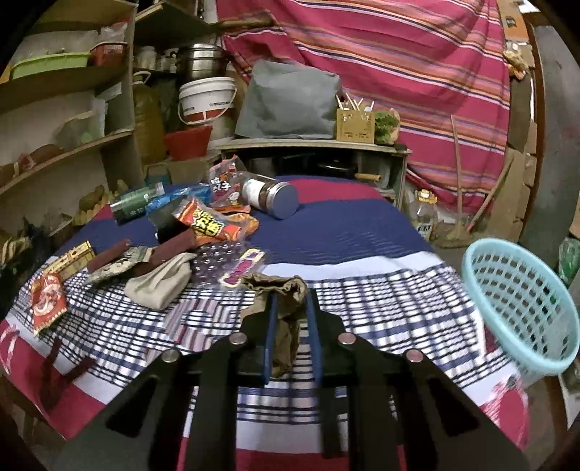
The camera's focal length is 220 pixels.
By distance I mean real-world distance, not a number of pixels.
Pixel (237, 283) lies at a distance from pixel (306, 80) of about 868 mm.
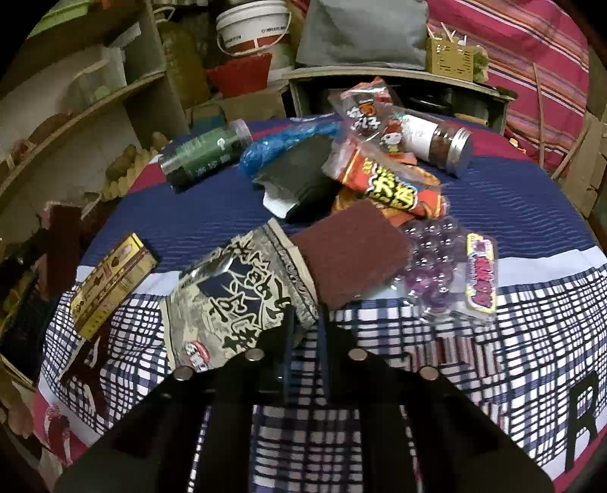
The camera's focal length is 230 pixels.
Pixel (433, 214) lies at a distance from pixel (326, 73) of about 631 mm.
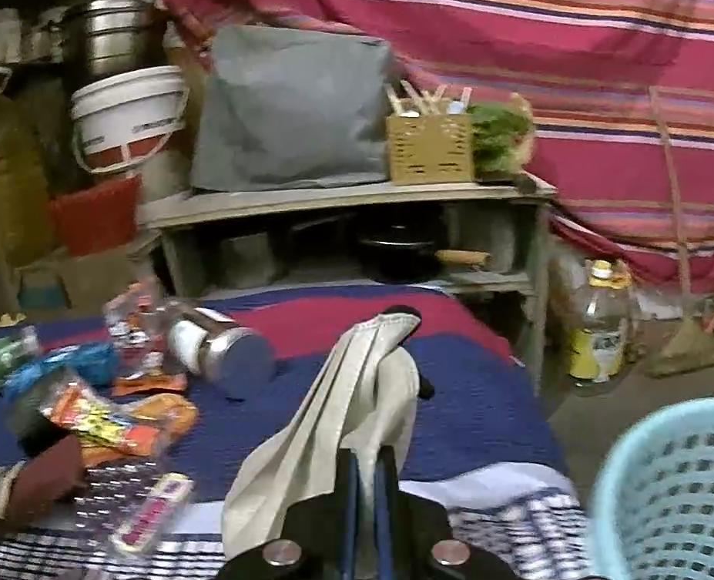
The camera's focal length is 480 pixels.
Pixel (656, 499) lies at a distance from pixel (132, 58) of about 1267 mm.
